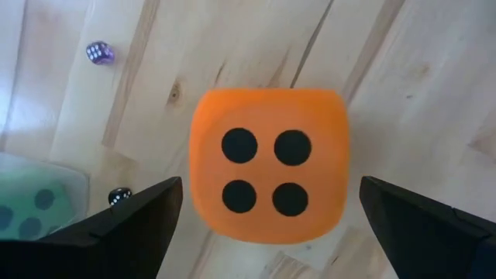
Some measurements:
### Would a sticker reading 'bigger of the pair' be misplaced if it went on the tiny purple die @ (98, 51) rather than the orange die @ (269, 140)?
yes

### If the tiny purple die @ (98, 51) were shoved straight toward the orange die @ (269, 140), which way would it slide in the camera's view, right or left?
right

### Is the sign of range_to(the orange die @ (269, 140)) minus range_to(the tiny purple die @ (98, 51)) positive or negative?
negative

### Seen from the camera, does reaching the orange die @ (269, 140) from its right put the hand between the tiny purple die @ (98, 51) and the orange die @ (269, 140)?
no

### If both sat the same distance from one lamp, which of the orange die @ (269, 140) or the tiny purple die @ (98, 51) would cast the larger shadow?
the orange die

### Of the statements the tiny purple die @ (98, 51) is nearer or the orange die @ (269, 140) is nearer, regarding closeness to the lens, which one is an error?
the tiny purple die is nearer

